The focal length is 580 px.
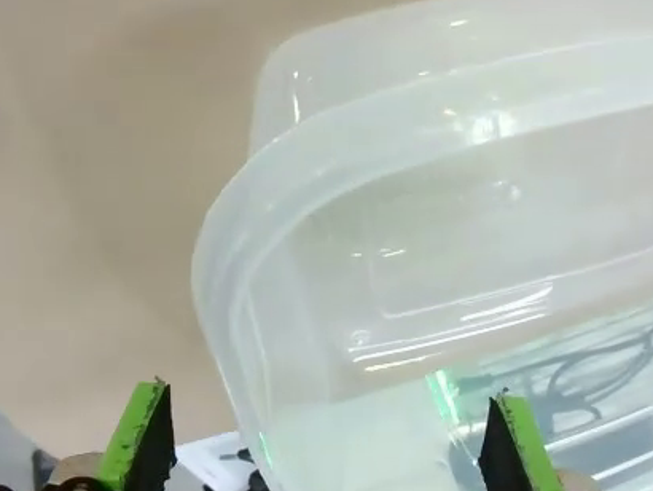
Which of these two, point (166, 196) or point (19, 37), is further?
point (166, 196)

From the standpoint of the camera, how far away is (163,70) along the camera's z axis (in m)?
0.177

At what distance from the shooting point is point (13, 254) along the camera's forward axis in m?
0.199

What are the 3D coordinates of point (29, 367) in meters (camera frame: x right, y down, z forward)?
(-0.136, 0.055, 0.236)

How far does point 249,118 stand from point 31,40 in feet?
0.259

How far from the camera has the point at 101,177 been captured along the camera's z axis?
19.3 centimetres

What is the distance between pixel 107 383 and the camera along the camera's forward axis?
26.0 centimetres

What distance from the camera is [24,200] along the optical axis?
0.187 metres

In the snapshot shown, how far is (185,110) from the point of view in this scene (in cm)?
18.8

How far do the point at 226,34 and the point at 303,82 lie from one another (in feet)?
0.096

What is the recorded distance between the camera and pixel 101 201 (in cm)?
19.8

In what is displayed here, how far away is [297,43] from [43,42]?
8.2cm

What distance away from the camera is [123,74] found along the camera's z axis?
0.172 metres

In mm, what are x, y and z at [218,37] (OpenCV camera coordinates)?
(-34, -67, 176)

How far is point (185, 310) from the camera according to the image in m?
0.245

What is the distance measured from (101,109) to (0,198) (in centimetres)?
5.1

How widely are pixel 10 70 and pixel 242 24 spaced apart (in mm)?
76

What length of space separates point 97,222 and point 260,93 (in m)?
0.078

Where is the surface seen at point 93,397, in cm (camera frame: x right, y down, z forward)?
(-11.5, 7.5, 26.3)

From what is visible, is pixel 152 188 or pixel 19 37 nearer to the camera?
pixel 19 37
